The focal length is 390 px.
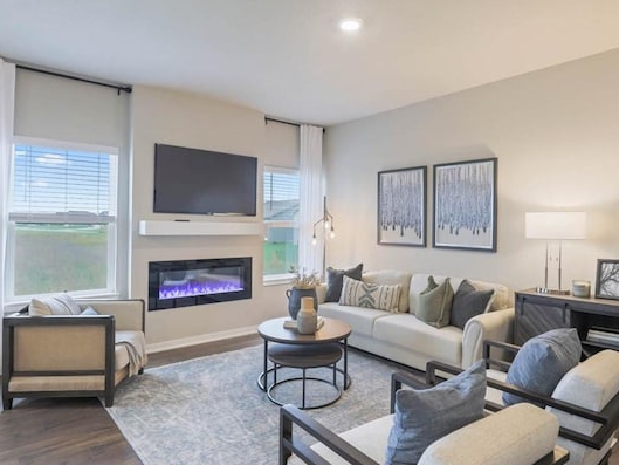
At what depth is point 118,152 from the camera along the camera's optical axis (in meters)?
4.35

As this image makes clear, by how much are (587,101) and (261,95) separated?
322 cm

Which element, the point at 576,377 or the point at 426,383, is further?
the point at 426,383

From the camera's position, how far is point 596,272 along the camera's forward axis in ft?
10.5

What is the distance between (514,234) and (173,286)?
3719 mm

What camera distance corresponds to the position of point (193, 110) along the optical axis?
4.62 m

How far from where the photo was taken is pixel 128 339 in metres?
3.37

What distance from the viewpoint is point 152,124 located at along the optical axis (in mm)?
4356

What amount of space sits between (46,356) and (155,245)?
5.35ft

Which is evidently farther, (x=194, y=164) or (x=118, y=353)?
(x=194, y=164)

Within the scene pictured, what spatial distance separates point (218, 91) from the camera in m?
4.43

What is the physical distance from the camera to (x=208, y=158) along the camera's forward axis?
15.5 ft

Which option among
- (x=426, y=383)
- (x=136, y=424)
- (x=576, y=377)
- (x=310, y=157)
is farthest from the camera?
(x=310, y=157)

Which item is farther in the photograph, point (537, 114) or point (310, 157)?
point (310, 157)

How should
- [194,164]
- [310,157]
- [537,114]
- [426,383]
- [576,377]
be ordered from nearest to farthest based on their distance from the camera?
[576,377]
[426,383]
[537,114]
[194,164]
[310,157]

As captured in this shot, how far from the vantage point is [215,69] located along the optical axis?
12.4ft

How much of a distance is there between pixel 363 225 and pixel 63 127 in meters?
3.66

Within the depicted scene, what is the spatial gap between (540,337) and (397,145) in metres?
3.45

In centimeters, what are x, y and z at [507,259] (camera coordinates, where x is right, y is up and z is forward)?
(199, -27, 390)

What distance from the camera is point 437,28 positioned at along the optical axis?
285cm

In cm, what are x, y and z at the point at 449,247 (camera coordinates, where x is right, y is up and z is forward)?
(158, -17, 438)

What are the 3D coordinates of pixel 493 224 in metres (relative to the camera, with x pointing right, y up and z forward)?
(1.89, 0.08, 3.98)

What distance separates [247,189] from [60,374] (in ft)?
9.30
